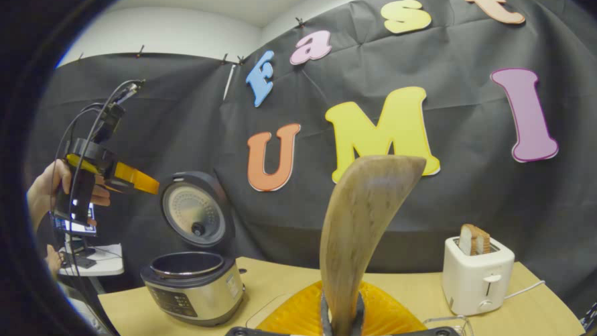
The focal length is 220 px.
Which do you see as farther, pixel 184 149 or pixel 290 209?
pixel 184 149

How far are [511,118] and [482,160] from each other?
0.166 m

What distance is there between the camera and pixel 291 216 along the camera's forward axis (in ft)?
2.632

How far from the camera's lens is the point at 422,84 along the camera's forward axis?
1.819 feet

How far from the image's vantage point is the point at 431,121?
0.523 m

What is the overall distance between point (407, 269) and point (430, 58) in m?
0.781

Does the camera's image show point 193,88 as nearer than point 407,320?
No

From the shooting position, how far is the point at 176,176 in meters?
0.420

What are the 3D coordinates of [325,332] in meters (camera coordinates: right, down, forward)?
(0.007, 0.075, 0.066)

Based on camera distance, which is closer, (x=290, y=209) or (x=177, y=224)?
(x=177, y=224)

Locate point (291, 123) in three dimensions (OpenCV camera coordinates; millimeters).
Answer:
(-34, -212, 902)

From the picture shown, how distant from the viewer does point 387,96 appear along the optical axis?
0.628 metres

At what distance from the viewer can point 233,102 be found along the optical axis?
123.3 cm

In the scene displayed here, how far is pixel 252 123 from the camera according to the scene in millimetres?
1079

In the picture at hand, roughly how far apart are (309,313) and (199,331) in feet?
1.483

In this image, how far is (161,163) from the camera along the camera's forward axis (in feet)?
3.558

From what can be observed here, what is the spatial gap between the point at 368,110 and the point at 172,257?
75.7 cm
